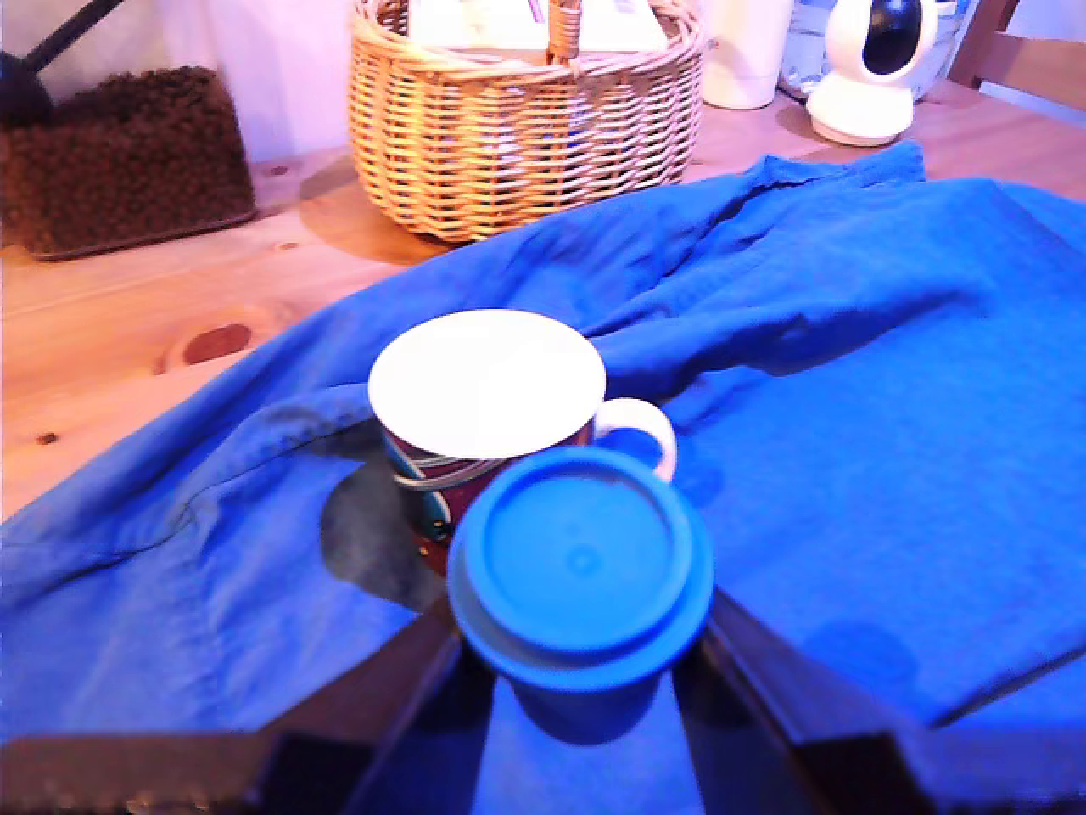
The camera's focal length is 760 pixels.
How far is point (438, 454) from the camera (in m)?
0.237
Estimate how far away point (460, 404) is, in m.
0.253
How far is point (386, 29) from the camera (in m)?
0.417
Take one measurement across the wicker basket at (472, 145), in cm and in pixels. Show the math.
True size ~ 21.4 cm
Edges: (350, 120), (699, 120)
Apparent size = 699 - 350 = 349 px
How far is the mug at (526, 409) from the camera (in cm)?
25.9
